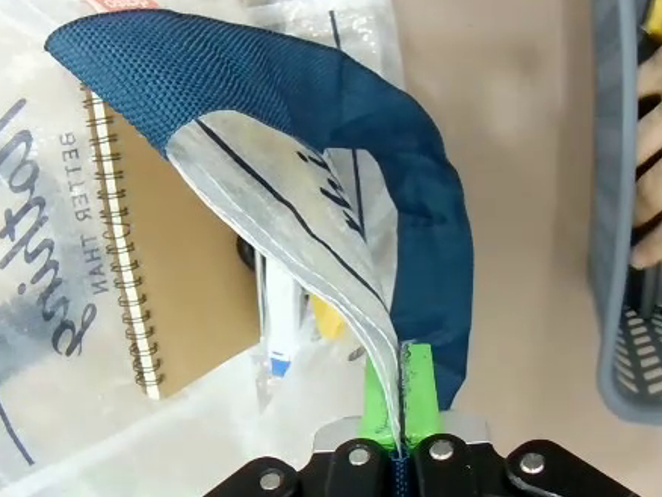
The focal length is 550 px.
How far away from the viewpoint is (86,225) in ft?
0.856

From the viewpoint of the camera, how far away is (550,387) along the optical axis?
0.356 metres

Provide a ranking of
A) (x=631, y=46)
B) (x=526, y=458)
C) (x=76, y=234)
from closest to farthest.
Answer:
1. (x=526, y=458)
2. (x=631, y=46)
3. (x=76, y=234)

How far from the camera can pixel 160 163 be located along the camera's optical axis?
263mm

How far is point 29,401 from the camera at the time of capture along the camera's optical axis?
0.799 ft

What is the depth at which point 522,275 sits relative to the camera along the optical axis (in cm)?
34.3

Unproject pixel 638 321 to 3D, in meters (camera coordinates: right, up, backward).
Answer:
(0.194, -0.045, -0.305)

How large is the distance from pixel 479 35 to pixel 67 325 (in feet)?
0.958

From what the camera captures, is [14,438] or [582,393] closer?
[14,438]

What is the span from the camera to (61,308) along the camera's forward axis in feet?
0.844

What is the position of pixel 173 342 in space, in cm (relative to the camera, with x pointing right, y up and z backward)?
(-8.4, -5.0, -28.0)

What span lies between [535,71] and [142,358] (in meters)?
0.283

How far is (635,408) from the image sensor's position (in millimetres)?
207

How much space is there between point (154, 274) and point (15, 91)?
12.0cm

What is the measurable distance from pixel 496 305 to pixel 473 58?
160 millimetres

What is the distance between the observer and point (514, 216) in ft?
1.101

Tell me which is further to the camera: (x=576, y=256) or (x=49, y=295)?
(x=576, y=256)
